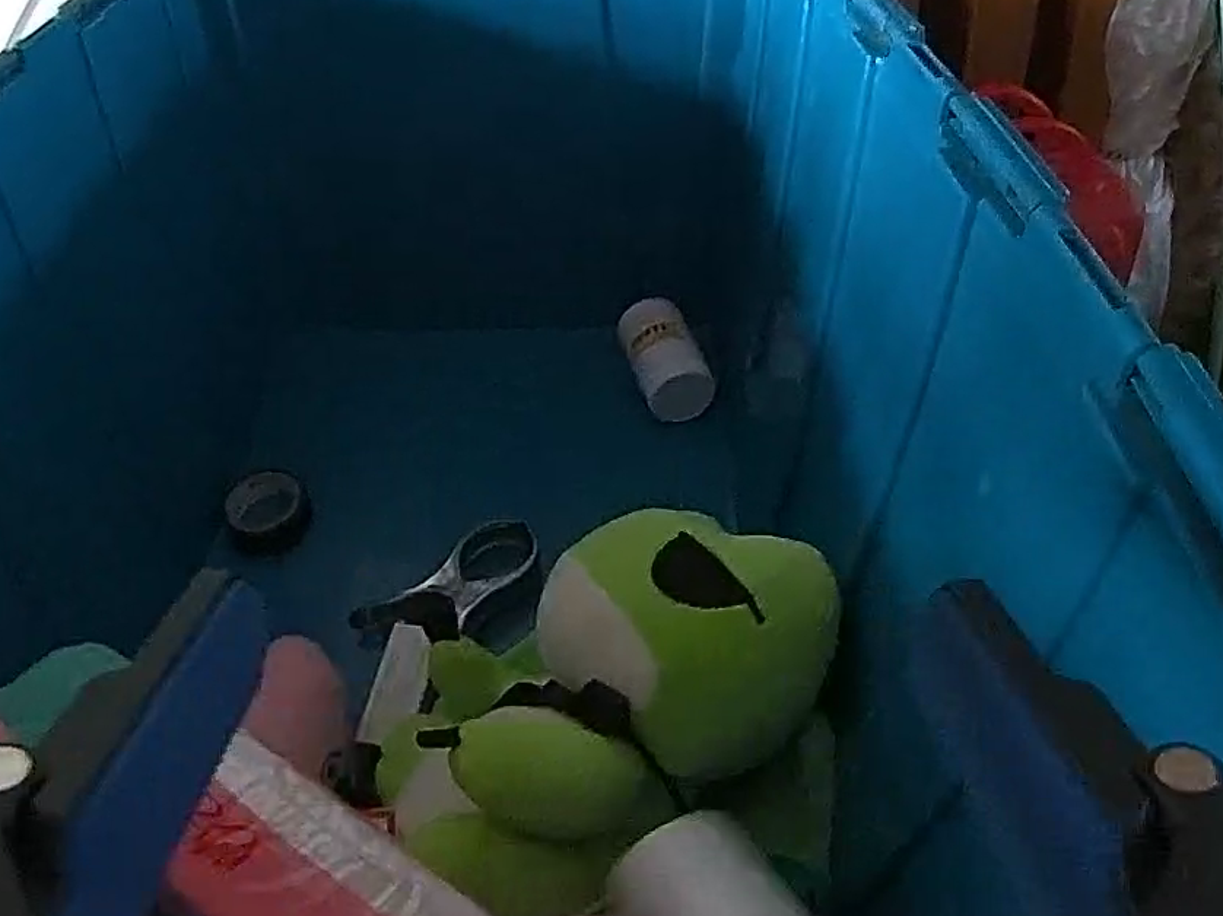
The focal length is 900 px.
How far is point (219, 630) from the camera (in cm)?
9.1
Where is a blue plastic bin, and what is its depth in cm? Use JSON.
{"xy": [441, 111], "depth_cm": 55.8}
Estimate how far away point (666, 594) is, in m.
0.292
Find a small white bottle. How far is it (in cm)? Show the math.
Location: (667, 359)
Endpoints: (636, 302), (694, 419)
Apparent span = sqrt((694 - 636)^2 + (419 - 302)^2) = 131 px
Physical span: about 8.9 cm
Depth = focal length * physical span / apparent span = 900 * 8.9 / 131 = 61.1 cm
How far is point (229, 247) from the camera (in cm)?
55.9
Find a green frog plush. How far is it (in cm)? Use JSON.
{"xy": [660, 665], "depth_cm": 27.9}
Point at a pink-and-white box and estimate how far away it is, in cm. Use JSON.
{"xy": [324, 913], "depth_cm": 18.5}
